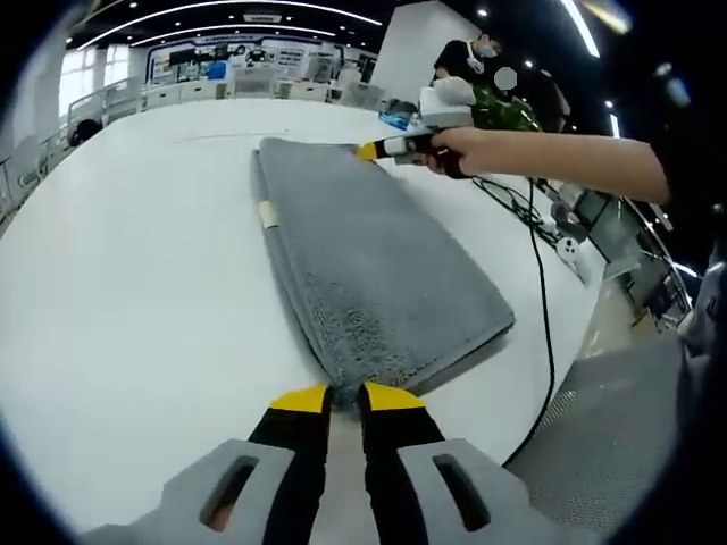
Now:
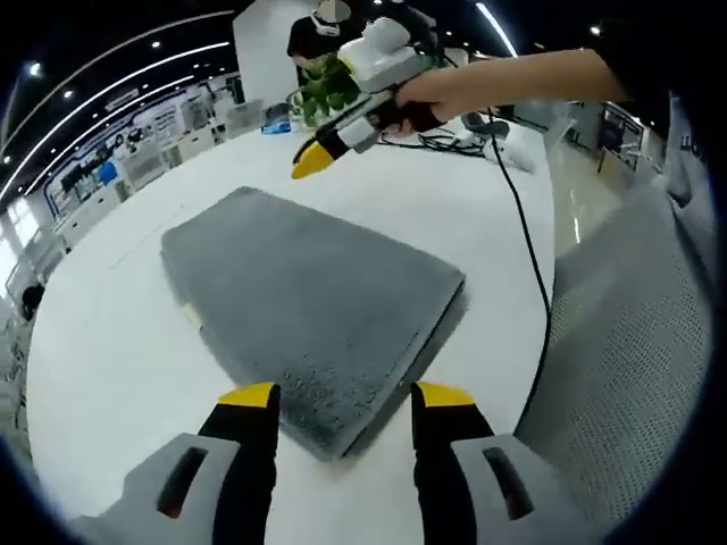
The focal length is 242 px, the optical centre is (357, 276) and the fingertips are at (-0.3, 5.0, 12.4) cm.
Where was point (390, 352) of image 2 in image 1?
[444, 341]
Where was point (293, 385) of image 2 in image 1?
[352, 323]
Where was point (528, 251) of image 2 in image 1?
[546, 341]
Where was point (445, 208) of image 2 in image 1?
[514, 265]
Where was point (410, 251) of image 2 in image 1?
[479, 275]
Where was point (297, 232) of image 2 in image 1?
[387, 205]
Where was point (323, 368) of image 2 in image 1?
[388, 323]
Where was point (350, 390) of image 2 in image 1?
[401, 355]
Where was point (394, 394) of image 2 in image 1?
[431, 379]
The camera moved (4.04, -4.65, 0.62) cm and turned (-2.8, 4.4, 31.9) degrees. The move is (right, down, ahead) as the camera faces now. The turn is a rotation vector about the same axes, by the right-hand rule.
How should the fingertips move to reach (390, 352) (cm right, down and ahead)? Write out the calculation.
Match in image 1: (444, 341)
Lens distortion: small
Without the rotation = (444, 341) rotated by (2.8, -4.4, -31.9) degrees = (441, 279)
Parallax in y = 279 - 352 = -73 px
Pixels from centre = 279 - 276 = 3 px
Depth = (focal length * move down - pixels from centre * move ahead) / parallax = (242 * (-4.65) - 3 * 0.62) / (-73) = (-1125.3 - 1.86) / (-73) = -1127.16 / (-73) = 15.4 cm
Right of the camera: about 2.2 cm
Down from the camera: about 5.1 cm
From the fingertips = (right, down, depth) - fingertips = (2.2, 5.1, 15.4) - (-0.3, 5.0, 12.4) = (2.5, 0.1, 3.0) cm
Between the fingers? no
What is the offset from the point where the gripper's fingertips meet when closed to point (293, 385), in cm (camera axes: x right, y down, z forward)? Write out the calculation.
Match in image 1: (352, 323)
Lens distortion: too large to triangulate
Depth: about 13.7 cm
Right of the camera: about -4.0 cm
Down from the camera: about 6.8 cm
From the fingertips = (right, down, depth) - fingertips = (-4.0, 6.8, 13.7) - (-0.3, 5.0, 12.4) = (-3.7, 1.8, 1.3) cm
Between the fingers? maybe
